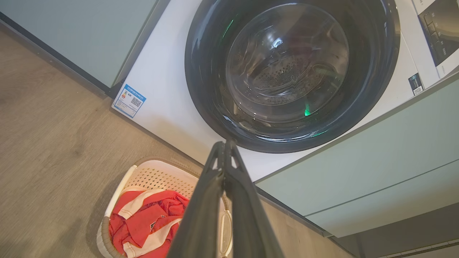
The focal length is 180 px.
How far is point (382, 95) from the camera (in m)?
0.462
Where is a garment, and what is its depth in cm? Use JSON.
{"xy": [148, 210], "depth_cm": 43.6}
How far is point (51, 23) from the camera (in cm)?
42.0
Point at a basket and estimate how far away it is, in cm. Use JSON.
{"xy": [155, 174], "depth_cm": 48.0}
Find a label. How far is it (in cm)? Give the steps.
Position in the image: (131, 99)
Edge pixels: (120, 95), (139, 108)
Span in the image = √((139 - 120)² + (108 - 95)²) = 23 px
Physical span ≈ 6.8 cm
Depth = focal length × physical span / span in the image = 180 × 6.8 / 23 = 53.2 cm
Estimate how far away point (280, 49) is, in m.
0.423
